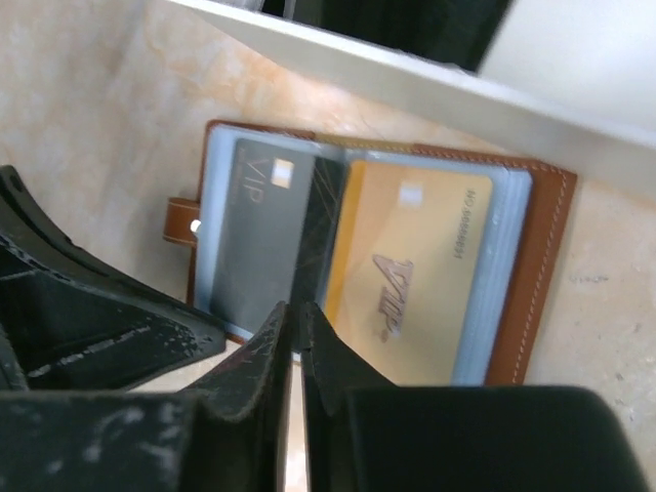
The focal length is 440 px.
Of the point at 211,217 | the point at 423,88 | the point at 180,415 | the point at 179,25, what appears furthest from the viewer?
the point at 179,25

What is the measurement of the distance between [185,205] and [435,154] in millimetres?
118

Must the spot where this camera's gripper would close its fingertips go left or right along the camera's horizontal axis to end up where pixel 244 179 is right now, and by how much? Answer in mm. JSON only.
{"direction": "left", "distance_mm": 27}

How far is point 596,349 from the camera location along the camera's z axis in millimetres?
154

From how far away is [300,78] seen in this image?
0.646 feet

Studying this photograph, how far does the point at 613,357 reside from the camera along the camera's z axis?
15.2 centimetres

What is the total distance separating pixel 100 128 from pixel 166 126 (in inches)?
2.06

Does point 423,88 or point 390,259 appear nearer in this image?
point 423,88

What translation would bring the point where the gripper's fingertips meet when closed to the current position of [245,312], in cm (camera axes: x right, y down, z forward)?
(-2.8, 0.9, 5.2)

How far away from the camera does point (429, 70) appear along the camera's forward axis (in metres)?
0.095

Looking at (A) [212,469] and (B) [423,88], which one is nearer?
(A) [212,469]

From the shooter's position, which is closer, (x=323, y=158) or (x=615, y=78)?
(x=615, y=78)

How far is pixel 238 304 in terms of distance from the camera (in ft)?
0.663

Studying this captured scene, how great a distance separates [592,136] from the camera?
89 millimetres

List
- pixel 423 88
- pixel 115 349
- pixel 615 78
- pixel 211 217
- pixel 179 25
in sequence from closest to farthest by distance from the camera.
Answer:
pixel 423 88 < pixel 615 78 < pixel 115 349 < pixel 211 217 < pixel 179 25

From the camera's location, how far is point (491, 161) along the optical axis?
0.526 feet

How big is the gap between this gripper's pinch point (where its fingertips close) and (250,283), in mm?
54

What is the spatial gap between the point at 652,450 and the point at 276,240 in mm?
152

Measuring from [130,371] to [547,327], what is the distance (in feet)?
0.549

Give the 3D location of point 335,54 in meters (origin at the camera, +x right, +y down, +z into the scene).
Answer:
(0.002, -0.048, 0.112)

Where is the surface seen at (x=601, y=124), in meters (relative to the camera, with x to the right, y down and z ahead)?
(0.050, -0.022, 0.083)

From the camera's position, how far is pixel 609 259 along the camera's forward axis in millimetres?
151

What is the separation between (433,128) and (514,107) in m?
0.084

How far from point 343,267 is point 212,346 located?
0.237ft

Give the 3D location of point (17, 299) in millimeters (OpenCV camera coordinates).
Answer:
(-119, 21, 163)

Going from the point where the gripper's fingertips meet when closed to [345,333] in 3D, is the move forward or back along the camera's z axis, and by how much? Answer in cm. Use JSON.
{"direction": "forward", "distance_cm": 3.1}

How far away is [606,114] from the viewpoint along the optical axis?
5.81 inches
